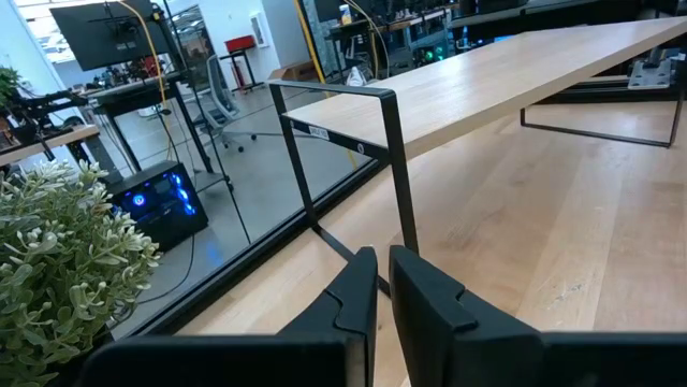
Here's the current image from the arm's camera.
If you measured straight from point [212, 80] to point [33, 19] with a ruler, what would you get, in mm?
roughly 1537 mm

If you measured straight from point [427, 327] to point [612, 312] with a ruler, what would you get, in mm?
roughly 244 mm

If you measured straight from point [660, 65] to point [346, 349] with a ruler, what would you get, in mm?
roughly 783 mm

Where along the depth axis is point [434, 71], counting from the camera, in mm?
roughly 401 mm

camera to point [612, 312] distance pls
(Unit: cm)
roughly 23.9 cm

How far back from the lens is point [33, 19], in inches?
roughly 108.3 in

